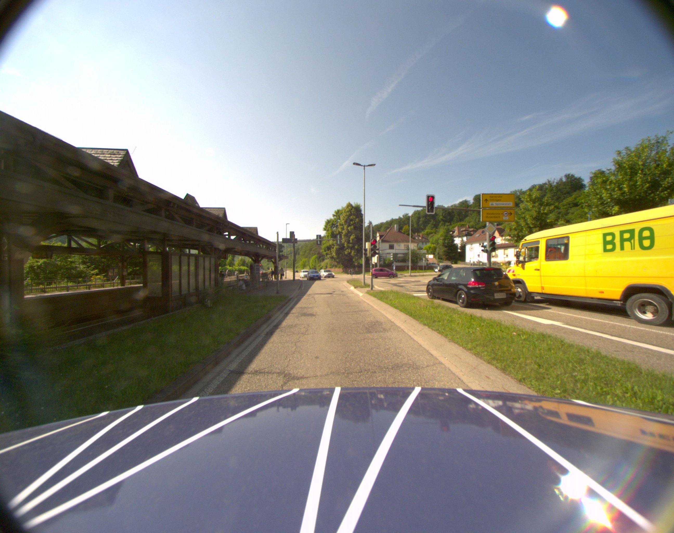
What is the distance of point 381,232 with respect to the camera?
65952 millimetres

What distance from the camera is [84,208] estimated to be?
4.90 metres

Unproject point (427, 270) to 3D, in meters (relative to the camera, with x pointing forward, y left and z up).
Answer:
(51.11, -19.23, -0.23)

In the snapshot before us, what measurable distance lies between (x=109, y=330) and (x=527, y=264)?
15.0m

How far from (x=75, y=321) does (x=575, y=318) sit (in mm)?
19841

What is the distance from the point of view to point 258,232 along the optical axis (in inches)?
1191

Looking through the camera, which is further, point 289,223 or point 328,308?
point 289,223

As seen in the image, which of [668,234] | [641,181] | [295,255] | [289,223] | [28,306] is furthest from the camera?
[289,223]

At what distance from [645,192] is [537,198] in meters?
12.4

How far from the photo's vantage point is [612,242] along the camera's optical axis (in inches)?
245

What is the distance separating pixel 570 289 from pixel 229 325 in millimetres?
10212

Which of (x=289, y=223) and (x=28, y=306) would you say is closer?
(x=28, y=306)

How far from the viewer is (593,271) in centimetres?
663

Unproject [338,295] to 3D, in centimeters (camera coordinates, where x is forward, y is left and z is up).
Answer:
(1466, -3, -161)

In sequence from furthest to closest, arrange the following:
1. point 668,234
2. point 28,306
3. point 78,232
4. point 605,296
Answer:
point 28,306, point 78,232, point 605,296, point 668,234

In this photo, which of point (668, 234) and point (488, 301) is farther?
point (488, 301)

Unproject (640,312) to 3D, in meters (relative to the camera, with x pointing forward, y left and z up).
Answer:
(5.73, -7.31, -1.04)

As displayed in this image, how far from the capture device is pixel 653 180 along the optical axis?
1257cm

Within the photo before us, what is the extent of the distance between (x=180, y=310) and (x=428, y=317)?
8926 millimetres

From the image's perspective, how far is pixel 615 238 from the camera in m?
6.15

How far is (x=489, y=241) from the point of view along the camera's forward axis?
202ft

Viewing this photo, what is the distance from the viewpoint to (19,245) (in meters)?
5.04

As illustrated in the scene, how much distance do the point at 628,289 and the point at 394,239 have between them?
58.0 m
